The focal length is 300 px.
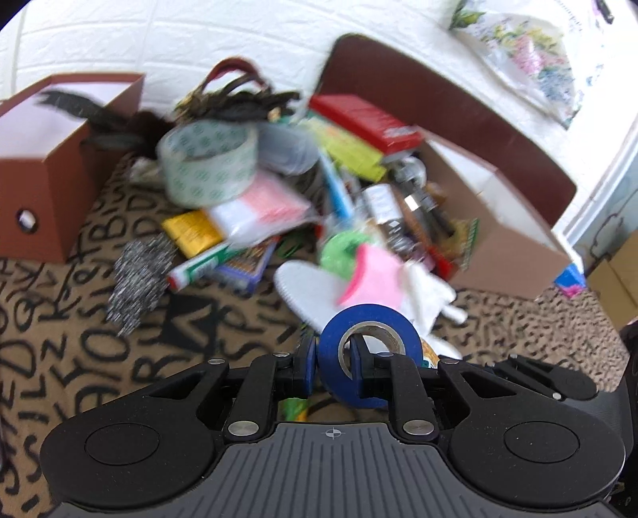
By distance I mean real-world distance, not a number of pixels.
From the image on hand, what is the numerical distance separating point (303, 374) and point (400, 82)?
535 millimetres

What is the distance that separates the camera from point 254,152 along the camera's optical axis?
9.40 inches

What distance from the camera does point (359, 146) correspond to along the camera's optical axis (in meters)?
0.349

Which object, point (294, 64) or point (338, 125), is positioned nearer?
point (338, 125)

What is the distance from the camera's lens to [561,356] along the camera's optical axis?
386 millimetres

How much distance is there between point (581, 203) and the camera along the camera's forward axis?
0.816 meters

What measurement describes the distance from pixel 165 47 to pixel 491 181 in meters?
0.734

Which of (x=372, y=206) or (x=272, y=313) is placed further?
(x=372, y=206)

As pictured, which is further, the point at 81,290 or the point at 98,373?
the point at 81,290

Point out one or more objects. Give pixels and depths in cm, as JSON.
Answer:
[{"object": "patterned cloth", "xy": [100, 351], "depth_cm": 16.0}, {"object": "blue tape roll", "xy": [390, 318], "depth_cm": 15.6}, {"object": "patterned tabletop", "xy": [120, 351], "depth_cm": 16.8}, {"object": "cardboard container", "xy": [514, 250], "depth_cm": 35.5}]

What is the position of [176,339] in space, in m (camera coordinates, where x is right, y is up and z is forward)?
(-0.115, -0.052, 0.197)

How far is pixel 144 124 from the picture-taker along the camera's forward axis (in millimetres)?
215

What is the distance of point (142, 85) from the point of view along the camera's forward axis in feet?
1.001

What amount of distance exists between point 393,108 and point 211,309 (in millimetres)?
472

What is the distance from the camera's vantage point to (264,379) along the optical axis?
0.083m

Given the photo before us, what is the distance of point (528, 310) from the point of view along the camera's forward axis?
0.443m

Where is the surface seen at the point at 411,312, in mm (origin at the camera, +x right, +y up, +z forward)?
(80, -41, 282)

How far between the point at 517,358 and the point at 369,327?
0.486ft
